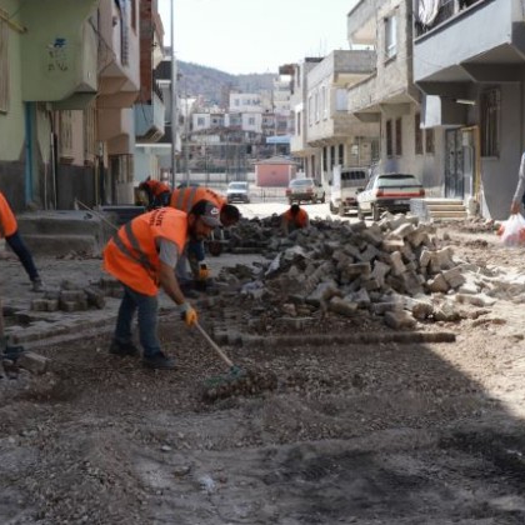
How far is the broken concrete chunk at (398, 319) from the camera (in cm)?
837.5
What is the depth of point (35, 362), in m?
6.742
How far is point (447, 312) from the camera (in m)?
8.906
